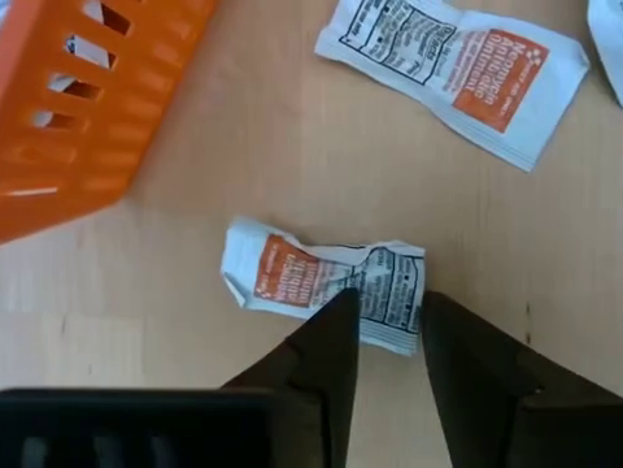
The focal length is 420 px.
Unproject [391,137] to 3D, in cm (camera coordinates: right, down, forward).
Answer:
(2.1, -2.5, 10.7)

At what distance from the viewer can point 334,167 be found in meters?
0.111

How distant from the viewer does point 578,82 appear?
0.303ft

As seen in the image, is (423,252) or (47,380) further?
(47,380)

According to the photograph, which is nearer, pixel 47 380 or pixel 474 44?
pixel 474 44

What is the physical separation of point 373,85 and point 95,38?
6.1 cm

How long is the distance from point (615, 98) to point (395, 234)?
62 millimetres

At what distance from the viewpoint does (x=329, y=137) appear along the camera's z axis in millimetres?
111

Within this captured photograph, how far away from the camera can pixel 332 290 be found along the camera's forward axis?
110 mm

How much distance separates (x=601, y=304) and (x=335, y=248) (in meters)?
0.068

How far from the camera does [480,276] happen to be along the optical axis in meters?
0.103

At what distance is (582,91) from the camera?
0.094m

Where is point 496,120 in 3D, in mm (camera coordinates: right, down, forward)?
(45, -28, 98)

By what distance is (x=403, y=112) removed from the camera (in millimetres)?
106

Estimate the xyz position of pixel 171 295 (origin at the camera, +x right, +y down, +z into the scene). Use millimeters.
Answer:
(-40, 18, 124)

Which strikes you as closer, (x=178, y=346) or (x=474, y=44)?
(x=474, y=44)

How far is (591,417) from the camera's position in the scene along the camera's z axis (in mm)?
40

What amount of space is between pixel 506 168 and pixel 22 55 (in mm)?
98

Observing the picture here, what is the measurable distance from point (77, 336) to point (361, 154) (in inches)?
3.97

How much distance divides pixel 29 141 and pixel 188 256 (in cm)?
5.1

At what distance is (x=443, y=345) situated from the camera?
0.088m
